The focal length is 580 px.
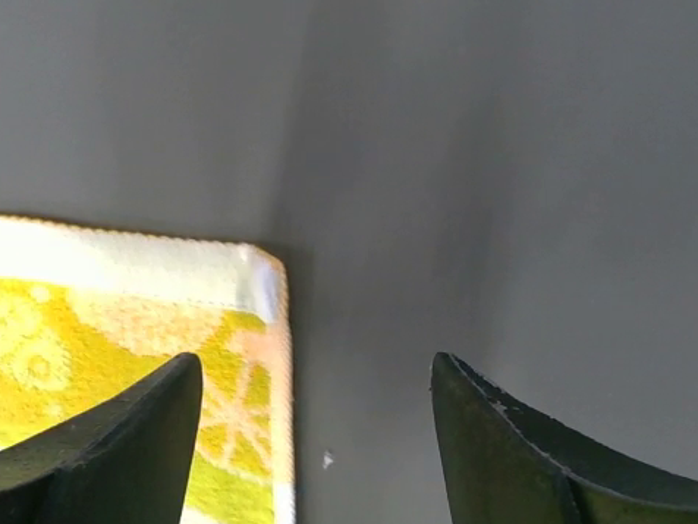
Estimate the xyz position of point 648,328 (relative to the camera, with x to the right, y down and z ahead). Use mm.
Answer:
(83, 18, 160)

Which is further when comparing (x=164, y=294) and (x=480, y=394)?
(x=164, y=294)

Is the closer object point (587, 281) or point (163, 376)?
point (163, 376)

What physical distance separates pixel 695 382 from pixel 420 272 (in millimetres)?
83

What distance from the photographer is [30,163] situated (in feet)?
0.57

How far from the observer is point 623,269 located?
15.7cm

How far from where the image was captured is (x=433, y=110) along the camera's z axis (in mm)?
155

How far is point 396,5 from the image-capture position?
150mm

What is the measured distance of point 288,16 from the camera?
0.15 meters

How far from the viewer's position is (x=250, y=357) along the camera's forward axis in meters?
0.18

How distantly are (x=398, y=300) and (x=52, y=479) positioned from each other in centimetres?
11.3

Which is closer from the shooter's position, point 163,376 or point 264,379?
point 163,376

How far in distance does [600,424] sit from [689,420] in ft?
0.08

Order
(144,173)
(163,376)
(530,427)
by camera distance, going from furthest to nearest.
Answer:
(144,173) > (163,376) > (530,427)

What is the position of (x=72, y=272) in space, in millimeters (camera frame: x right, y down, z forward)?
(-88, 3, 180)

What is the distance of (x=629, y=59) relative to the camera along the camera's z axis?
146 millimetres

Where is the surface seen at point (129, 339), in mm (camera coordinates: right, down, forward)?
(-71, 25, 182)

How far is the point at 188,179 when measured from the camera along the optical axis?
6.63 inches

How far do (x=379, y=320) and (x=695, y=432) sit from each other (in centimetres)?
9.6

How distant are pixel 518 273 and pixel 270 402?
8.5 cm

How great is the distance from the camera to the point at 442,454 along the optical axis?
13.5 cm

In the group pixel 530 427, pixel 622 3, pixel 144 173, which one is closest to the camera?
pixel 530 427

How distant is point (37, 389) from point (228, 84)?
123mm
